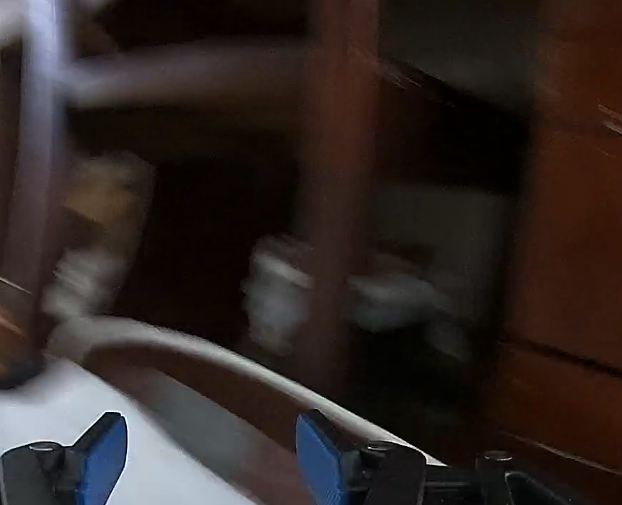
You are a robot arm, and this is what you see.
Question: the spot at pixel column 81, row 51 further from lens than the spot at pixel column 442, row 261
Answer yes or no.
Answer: no

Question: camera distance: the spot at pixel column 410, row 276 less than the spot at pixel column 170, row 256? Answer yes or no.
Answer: yes

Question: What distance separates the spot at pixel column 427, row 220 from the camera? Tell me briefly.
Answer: About 708mm.

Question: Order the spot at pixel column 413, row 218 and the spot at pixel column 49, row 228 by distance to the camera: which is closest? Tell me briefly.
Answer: Closer: the spot at pixel column 49, row 228

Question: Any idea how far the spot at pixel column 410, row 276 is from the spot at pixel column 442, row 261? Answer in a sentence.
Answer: I'd say 121mm.

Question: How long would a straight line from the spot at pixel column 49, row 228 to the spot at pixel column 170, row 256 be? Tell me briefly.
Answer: Looks like 267mm.

